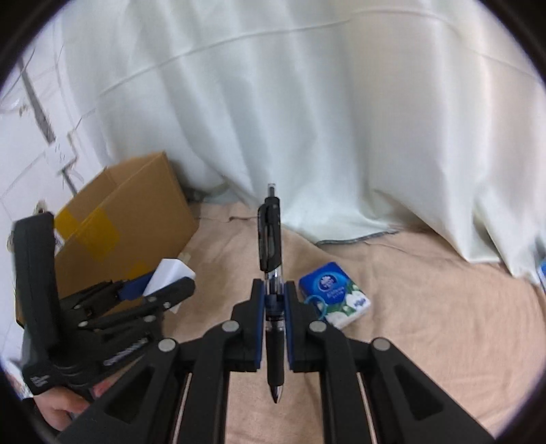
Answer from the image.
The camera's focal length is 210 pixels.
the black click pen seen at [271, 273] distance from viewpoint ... 4 inches
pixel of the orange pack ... orange pack not visible
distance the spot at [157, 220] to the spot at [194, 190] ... 6 inches
